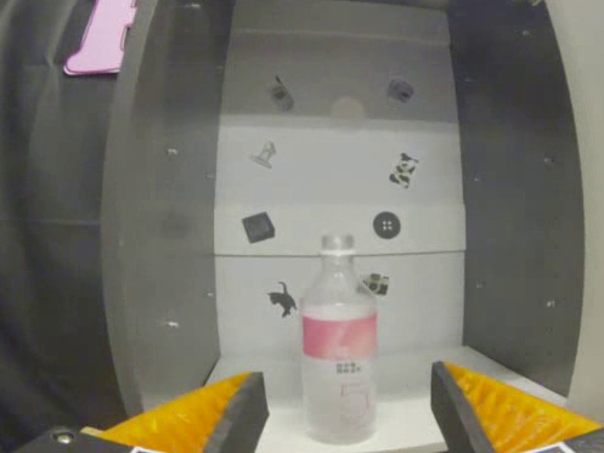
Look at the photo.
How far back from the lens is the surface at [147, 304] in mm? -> 278 mm.
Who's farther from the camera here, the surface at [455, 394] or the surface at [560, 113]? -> The surface at [560, 113].
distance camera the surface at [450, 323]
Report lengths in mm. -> 548 mm.
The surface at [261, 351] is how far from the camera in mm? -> 541 mm.
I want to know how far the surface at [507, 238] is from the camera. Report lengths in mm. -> 429 mm.
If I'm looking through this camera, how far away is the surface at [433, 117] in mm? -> 560 mm.
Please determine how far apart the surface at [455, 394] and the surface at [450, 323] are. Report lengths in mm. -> 473 mm.
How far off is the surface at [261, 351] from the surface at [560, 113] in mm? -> 513 mm.
